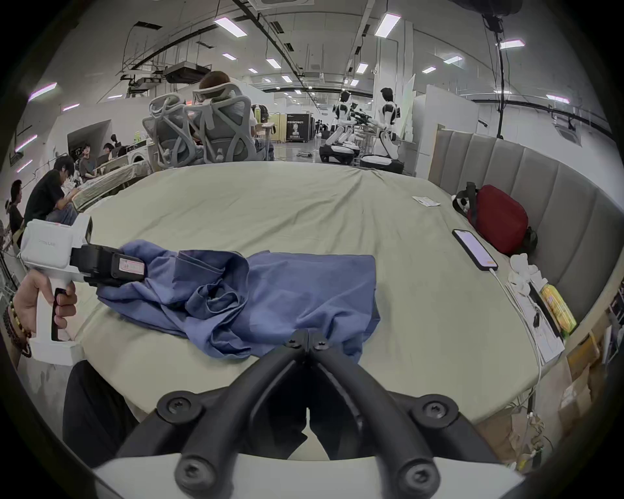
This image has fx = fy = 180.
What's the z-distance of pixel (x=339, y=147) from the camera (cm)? 331.6 centimeters.
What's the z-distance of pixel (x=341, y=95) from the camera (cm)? 280.0 centimeters.
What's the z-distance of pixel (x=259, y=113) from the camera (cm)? 154.9 centimeters.
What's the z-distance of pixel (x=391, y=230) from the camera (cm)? 39.9 centimeters.
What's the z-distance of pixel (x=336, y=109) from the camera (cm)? 290.9 centimeters.
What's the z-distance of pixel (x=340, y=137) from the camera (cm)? 335.1 centimeters.
